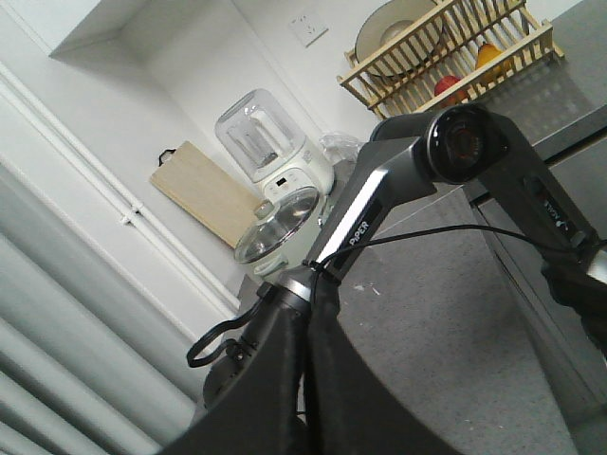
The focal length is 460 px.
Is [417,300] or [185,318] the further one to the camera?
[185,318]

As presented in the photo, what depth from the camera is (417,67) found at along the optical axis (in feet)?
3.857

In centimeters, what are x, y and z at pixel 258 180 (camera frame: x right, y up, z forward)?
(-12.8, 7.3, 130.0)

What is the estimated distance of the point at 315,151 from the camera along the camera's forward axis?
1311mm

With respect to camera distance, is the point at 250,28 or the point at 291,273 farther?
the point at 250,28

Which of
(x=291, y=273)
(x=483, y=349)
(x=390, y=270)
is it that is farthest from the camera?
(x=390, y=270)

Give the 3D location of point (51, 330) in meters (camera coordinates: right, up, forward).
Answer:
(-0.411, -0.202, 0.764)

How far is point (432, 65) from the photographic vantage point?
1.167 meters

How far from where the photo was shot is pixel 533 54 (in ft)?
3.439

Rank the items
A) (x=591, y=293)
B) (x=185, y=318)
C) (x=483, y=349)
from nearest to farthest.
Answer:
(x=591, y=293) → (x=483, y=349) → (x=185, y=318)

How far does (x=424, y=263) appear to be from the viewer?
78.4cm

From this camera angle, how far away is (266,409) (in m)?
0.069

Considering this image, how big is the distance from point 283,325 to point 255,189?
4.525 ft

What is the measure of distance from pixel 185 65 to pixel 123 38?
0.185 metres

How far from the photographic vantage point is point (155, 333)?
922 mm

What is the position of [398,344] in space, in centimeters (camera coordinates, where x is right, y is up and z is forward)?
(13.7, -20.1, 67.8)

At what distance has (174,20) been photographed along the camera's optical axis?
4.362ft

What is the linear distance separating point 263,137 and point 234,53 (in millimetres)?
284

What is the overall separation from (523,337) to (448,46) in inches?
32.40

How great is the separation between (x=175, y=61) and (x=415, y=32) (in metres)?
0.719

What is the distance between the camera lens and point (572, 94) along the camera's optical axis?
0.905 m

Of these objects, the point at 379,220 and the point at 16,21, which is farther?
the point at 16,21

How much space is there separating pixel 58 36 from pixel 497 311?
1048 mm
